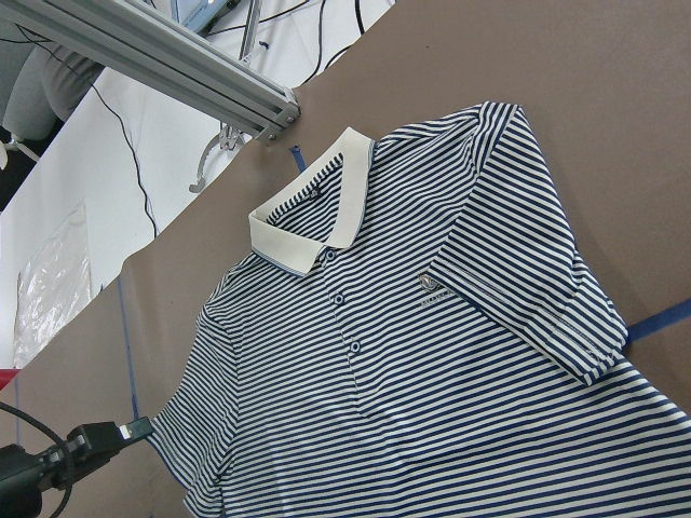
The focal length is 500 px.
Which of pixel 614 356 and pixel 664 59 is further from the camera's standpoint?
pixel 664 59

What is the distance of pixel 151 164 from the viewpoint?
3.385ft

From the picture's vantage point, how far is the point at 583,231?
1.232ft

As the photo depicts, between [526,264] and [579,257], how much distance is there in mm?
38

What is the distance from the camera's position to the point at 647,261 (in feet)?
1.129

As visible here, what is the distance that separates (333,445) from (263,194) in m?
0.304

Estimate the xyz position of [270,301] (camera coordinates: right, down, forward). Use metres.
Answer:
(-0.087, 0.050, 0.566)

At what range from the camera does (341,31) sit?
29.23 inches

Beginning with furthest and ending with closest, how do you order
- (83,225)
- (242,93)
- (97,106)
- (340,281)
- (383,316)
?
(97,106)
(83,225)
(242,93)
(340,281)
(383,316)

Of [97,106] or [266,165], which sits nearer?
[266,165]

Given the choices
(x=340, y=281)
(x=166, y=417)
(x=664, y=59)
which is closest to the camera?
(x=664, y=59)

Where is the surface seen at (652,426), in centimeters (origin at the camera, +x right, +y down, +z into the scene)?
(19.6, 10.9, 31.9)

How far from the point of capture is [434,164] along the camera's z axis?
0.465m

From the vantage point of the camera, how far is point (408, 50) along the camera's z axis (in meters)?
0.514

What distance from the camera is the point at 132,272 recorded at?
772 millimetres

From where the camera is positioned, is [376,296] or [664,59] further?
[376,296]

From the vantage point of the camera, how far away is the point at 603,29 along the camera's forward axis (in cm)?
39.3

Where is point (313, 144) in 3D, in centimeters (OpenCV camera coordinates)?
(-3.8, -13.0, 57.4)

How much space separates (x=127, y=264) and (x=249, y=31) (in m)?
0.425

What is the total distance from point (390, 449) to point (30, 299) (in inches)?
47.89

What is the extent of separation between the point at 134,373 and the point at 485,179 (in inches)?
22.25

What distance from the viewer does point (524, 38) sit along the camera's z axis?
0.435 metres

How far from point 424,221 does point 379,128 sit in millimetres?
122
